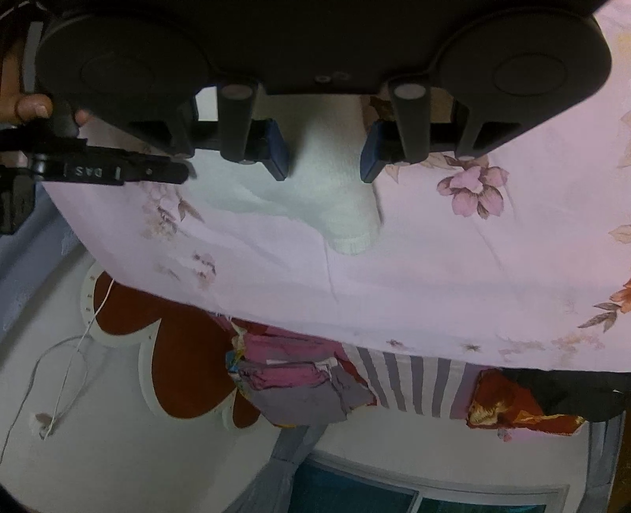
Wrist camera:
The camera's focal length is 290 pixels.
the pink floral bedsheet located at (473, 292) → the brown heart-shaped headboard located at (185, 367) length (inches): 55.2
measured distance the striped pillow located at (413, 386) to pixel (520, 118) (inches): 53.4
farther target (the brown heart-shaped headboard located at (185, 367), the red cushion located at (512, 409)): brown heart-shaped headboard
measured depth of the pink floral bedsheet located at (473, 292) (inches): 10.0
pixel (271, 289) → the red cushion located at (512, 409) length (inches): 40.6
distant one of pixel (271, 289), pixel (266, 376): pixel (266, 376)
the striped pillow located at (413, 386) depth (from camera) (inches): 46.5
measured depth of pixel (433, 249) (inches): 9.5
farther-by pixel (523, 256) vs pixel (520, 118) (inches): 5.5
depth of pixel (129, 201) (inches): 16.5
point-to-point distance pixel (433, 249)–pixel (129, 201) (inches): 18.4
